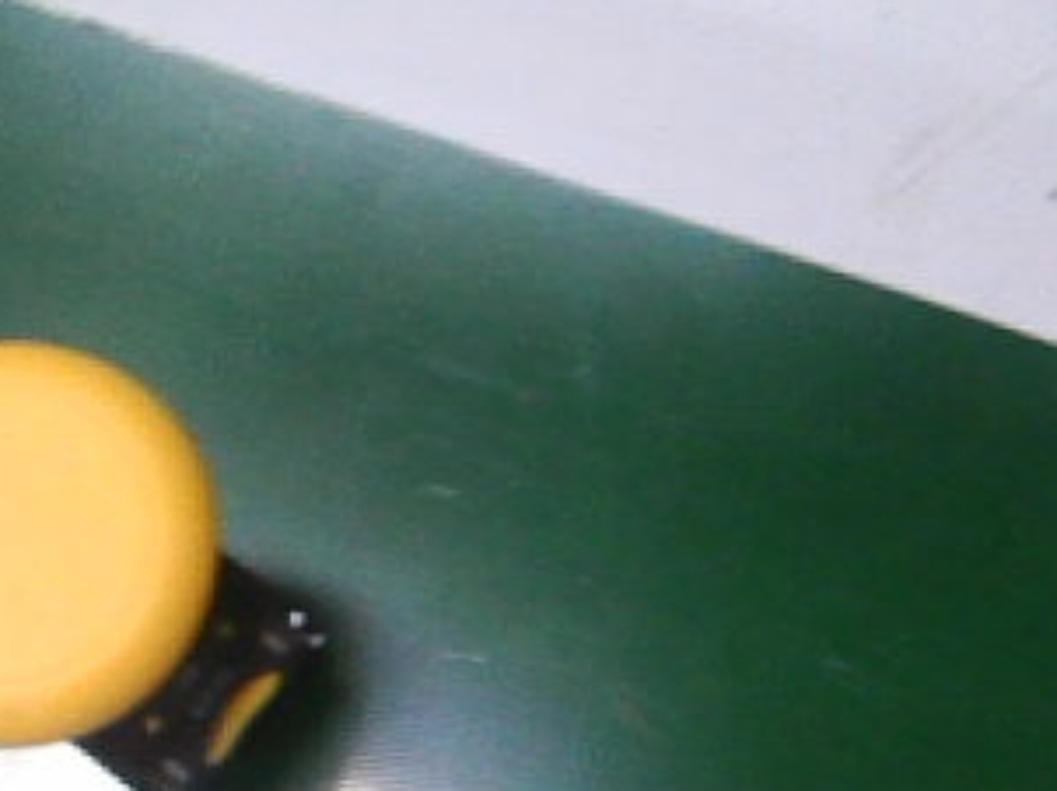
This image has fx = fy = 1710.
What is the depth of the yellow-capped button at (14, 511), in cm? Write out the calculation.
Physical size ≈ 3.6 cm
Edges: (14, 344), (14, 743)
Size in pixels = 743 - 344 = 399 px
Distance from the camera = focal length * physical size / size in pixels = 1710 * 3.6 / 399 = 15.4 cm
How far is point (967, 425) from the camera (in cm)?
22.9
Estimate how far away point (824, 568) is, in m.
0.227
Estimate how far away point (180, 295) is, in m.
0.240
